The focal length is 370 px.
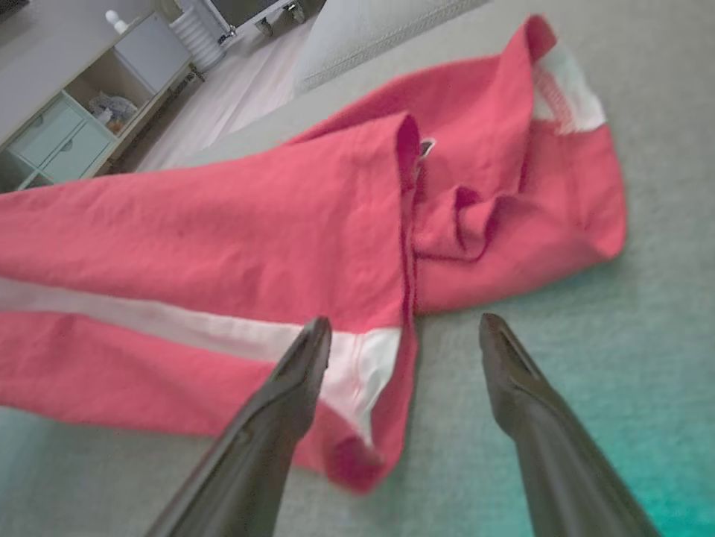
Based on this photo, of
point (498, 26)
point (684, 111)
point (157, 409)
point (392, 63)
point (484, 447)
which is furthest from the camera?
point (392, 63)

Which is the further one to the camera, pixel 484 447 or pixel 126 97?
pixel 126 97

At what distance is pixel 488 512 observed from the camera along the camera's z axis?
86mm

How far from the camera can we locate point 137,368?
6.30 inches

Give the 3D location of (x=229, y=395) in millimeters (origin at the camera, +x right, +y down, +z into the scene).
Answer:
(-46, 46, 135)

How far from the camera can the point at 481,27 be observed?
24.2 centimetres

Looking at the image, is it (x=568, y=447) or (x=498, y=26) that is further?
(x=498, y=26)

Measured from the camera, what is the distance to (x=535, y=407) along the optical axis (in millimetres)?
68

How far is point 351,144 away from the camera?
14.2 centimetres

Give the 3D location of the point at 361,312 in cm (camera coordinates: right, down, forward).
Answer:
(0.1, 1.5, 12.7)

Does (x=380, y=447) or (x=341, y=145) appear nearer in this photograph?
(x=380, y=447)

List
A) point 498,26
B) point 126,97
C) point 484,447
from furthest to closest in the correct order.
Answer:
point 126,97 > point 498,26 > point 484,447

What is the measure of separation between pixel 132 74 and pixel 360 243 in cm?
284.9

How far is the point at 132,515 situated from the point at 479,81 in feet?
0.763

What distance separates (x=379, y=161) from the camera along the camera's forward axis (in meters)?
0.134

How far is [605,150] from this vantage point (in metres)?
0.124

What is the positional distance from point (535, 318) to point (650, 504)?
5.4 centimetres

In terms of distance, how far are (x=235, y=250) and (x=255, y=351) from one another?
40mm

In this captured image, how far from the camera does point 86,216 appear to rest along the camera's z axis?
0.620ft

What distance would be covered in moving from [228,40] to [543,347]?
3783 mm

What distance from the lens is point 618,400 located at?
8.4 centimetres

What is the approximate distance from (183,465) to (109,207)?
4.81 inches

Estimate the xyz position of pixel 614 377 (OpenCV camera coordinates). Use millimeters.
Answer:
(67, 28, 87)
